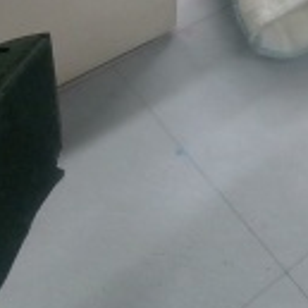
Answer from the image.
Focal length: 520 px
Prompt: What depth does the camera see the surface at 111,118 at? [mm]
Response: 175 mm

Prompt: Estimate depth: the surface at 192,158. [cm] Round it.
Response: 17 cm

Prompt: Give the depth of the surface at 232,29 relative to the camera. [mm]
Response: 196 mm

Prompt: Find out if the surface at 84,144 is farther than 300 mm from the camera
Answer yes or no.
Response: no

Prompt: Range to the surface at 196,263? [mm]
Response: 149 mm

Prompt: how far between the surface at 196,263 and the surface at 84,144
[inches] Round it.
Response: 2 in

